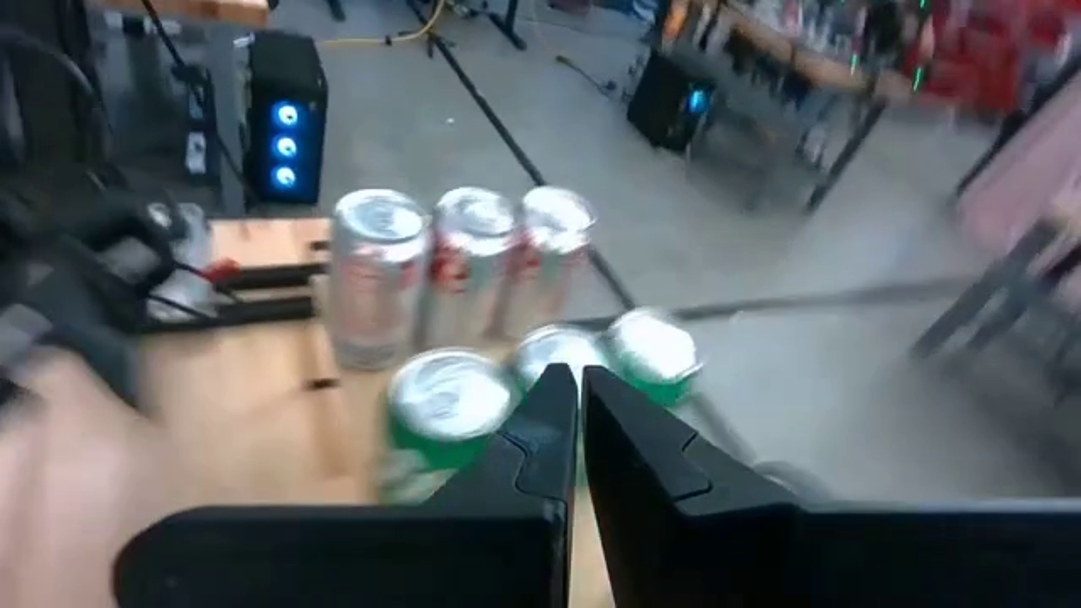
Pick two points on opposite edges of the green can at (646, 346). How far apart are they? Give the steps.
Real span ~ 6.0 cm
Edges: (618, 318), (691, 391)
Span in pixels = sqrt((691 - 618)**2 + (391 - 318)**2) = 103 px
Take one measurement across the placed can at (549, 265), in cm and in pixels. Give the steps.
Real span ~ 4.9 cm
Edges: (515, 259), (576, 271)
Span in pixels = sqrt((576 - 515)**2 + (271 - 259)**2) = 62 px
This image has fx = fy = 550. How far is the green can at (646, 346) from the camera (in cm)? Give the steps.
Depth = focal length * real span / span in pixels = 550 * 6.0 / 103 = 32.0 cm
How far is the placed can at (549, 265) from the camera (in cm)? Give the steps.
Depth = focal length * real span / span in pixels = 550 * 4.9 / 62 = 43.5 cm
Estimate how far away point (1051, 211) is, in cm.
199.4
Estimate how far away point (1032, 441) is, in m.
2.169
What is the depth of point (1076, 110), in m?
3.138
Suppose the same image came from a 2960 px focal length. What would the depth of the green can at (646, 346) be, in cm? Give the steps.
Depth = focal length * real span / span in pixels = 2960 * 6.0 / 103 = 172.4 cm
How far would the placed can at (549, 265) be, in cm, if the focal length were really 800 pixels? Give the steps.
Depth = focal length * real span / span in pixels = 800 * 4.9 / 62 = 63.2 cm
